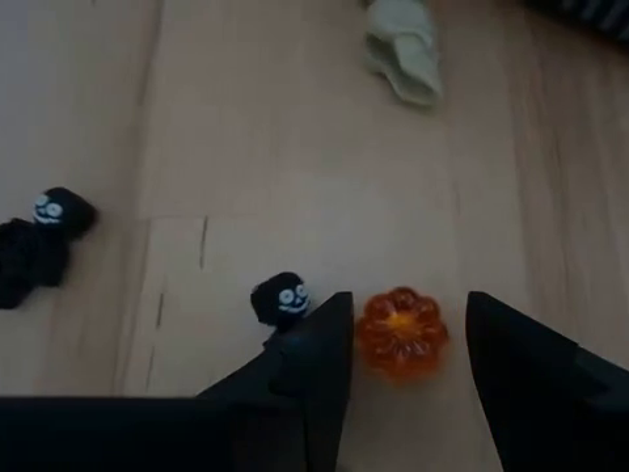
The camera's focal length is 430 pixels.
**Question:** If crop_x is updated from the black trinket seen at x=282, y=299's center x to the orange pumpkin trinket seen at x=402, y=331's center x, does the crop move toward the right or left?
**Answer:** right

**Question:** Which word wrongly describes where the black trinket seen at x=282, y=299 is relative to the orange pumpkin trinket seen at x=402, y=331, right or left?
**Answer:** right

